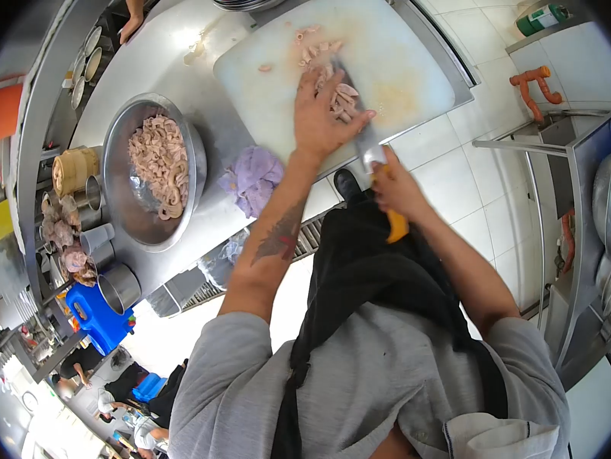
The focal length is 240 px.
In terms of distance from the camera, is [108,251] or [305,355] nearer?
[305,355]

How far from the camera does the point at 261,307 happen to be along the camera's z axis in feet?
1.039

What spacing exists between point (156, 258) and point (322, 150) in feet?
2.078

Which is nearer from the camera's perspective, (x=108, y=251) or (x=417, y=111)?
(x=417, y=111)

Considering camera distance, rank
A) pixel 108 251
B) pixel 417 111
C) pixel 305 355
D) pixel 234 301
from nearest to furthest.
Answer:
pixel 305 355 < pixel 234 301 < pixel 417 111 < pixel 108 251

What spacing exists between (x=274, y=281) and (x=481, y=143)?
143.7cm

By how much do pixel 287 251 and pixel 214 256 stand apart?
80.3 centimetres

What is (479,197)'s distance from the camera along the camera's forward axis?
1.173 meters

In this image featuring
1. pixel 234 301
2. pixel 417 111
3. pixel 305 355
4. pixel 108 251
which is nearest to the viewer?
pixel 305 355

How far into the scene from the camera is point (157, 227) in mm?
568

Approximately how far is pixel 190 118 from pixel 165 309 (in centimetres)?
139.6

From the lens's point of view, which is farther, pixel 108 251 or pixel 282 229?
pixel 108 251

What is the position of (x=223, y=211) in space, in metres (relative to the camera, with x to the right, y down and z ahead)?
(-0.197, -0.043, 0.541)

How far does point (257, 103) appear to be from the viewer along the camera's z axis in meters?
0.422

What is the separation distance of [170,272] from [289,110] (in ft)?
1.987

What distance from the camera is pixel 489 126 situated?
3.300ft

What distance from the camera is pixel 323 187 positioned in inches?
54.74

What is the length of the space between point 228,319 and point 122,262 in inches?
31.22

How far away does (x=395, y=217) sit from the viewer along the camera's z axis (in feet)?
1.321

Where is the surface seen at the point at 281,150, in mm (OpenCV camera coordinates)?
(-46, -155, 445)

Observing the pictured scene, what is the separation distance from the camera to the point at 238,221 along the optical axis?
53.8cm

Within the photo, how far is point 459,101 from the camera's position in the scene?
343 millimetres

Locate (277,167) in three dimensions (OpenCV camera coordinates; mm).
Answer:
(-55, -121, 450)
